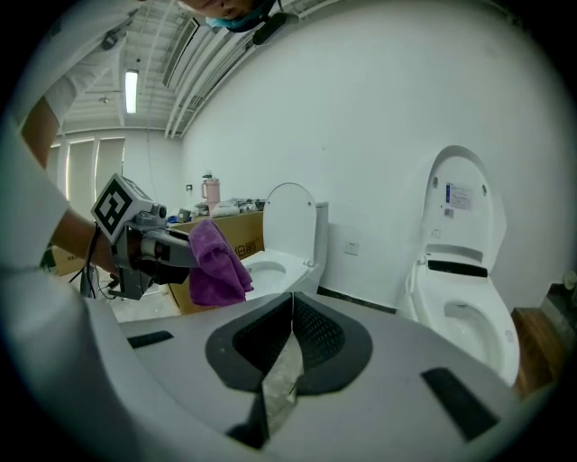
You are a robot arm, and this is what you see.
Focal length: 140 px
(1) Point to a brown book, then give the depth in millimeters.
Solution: I can't spot any brown book.
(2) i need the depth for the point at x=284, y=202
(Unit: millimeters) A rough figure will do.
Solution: ~718 mm
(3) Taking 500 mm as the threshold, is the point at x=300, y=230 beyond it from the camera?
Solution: yes
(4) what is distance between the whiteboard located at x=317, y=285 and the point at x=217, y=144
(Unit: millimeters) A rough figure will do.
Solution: No whiteboard in view, so I can't say.
